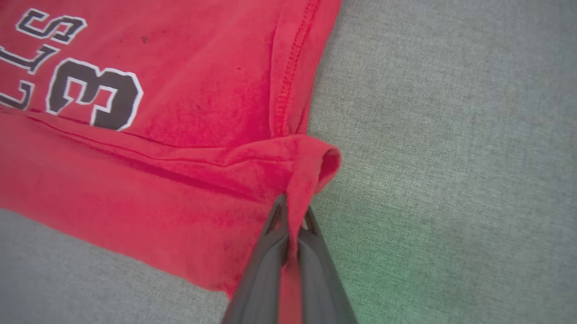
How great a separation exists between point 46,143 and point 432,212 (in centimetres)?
23.8

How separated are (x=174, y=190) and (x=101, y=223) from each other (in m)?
0.05

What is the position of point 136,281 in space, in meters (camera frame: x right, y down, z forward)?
(-0.091, 0.072, 0.130)

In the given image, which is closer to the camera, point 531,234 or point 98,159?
point 531,234

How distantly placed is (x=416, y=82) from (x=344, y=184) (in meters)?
0.07

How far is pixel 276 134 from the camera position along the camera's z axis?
4.54 inches

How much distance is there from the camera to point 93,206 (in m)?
0.13

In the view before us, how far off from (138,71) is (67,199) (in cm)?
9.1

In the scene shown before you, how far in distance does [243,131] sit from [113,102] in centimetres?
9.3

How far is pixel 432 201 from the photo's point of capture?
0.11 metres

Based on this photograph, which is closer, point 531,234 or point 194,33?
point 531,234

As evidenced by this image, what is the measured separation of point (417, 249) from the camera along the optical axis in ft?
0.36

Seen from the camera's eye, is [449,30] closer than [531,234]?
No

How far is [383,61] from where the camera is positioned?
13.0cm

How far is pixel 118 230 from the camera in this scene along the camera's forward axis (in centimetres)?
12.7

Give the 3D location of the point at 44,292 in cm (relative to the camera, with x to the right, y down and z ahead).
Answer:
(-16.8, 9.1, 14.2)

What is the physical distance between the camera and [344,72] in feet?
0.43

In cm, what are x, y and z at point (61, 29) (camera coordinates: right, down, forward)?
(-17.6, -10.3, 16.2)

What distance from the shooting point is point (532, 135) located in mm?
115

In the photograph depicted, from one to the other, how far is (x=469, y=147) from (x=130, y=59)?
0.21m

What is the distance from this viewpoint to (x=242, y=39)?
0.413 ft
